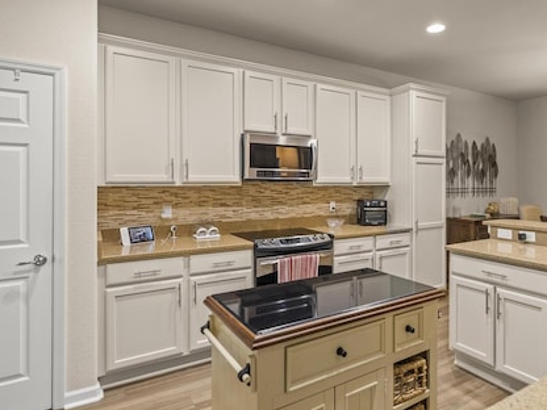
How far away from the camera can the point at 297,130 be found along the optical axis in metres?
3.71

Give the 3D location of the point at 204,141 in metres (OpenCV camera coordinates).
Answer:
(-0.57, -0.55, 3.29)

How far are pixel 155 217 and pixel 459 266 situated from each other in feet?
8.28

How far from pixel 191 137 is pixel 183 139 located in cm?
7

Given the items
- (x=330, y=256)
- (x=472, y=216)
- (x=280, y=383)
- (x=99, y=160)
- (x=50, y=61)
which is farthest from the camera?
(x=472, y=216)

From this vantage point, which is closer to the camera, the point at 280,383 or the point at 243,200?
the point at 280,383

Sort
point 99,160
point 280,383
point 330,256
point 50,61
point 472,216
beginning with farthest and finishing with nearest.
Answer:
point 472,216 > point 330,256 > point 99,160 > point 50,61 > point 280,383

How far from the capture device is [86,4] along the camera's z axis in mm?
2493

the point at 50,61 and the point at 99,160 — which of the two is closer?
the point at 50,61

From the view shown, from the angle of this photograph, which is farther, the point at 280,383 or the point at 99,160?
the point at 99,160

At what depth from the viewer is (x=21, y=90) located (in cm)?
236

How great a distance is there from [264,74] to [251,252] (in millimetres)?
1634

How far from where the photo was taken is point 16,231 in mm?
2429

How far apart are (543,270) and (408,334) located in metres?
1.11

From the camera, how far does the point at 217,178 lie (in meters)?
3.36

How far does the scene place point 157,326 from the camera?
114 inches

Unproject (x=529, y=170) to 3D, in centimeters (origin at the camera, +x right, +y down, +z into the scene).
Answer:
(439, -60, 603)

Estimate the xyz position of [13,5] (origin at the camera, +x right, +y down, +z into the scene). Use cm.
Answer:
(-149, -117, 233)

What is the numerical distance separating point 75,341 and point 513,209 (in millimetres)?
5670

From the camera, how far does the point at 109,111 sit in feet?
9.58

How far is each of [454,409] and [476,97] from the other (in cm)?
487

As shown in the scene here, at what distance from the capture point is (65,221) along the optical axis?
2.51 m

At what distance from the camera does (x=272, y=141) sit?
3.57 m
